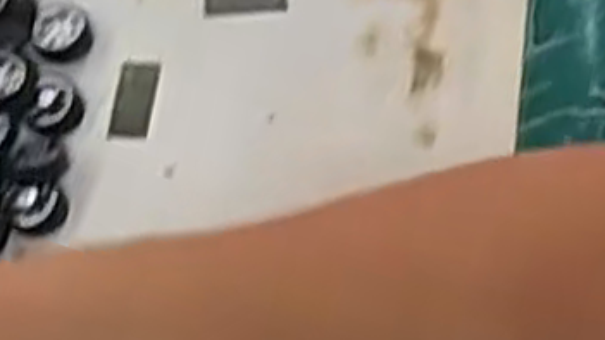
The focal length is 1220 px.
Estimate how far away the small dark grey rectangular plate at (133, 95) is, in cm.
39.2
